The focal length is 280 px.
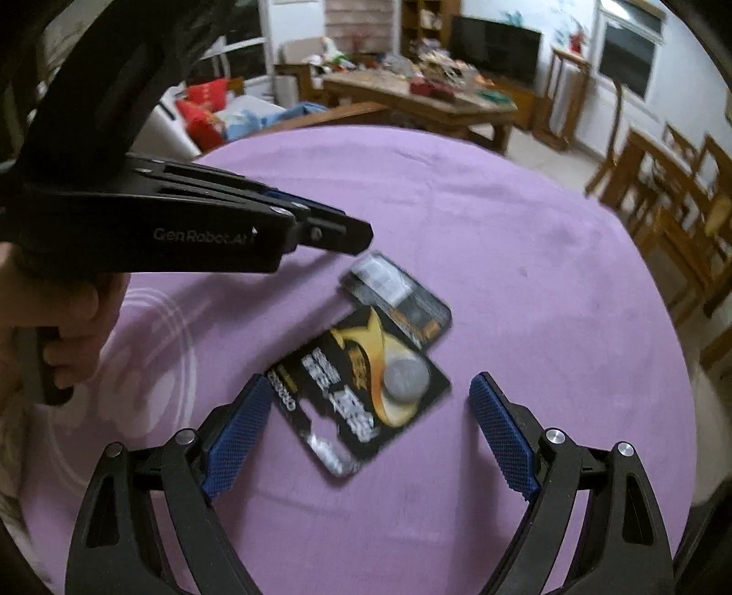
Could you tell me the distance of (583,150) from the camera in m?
2.058

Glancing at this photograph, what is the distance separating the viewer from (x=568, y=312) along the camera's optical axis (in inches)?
4.71

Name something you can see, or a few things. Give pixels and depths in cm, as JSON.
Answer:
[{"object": "purple tablecloth", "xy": [526, 275], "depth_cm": 13.4}]

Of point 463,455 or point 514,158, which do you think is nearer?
point 463,455

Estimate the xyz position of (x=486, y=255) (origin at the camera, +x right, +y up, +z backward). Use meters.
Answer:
(0.064, 0.028, -0.142)

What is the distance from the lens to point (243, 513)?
7.7 cm

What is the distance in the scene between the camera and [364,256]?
0.464ft

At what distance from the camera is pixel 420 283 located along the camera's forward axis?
13.1 cm

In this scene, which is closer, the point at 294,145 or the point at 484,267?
the point at 484,267

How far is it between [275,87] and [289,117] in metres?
2.324

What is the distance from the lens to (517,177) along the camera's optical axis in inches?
7.32

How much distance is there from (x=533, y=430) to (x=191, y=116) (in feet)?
3.941

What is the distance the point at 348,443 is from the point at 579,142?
3.551 metres

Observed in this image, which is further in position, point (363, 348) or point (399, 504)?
point (363, 348)

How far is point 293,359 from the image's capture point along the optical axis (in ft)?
0.366

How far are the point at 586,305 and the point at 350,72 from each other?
2.681 m

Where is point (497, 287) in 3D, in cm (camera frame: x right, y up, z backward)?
(6.4, 0.9, -13.0)

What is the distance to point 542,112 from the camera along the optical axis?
1.961 meters
